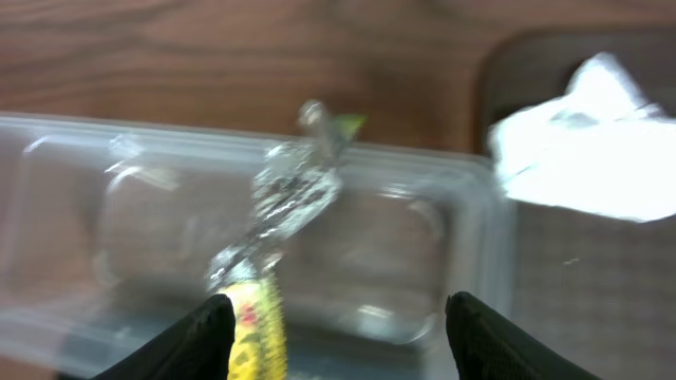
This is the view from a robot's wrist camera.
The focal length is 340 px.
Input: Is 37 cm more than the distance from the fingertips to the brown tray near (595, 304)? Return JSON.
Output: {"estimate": true}
